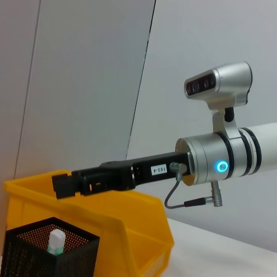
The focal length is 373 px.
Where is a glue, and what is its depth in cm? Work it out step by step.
Pixel: (57, 240)
Edges: (54, 255), (58, 229)
Apparent span = √((58 − 54)² + (255 − 229)²) = 26 px
True span ≈ 2.6 cm
Depth = focal length × true span / apparent span = 373 × 2.6 / 26 = 37.3 cm
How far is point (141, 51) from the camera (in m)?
0.863
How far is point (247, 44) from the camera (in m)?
0.814
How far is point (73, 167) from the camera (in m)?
0.698
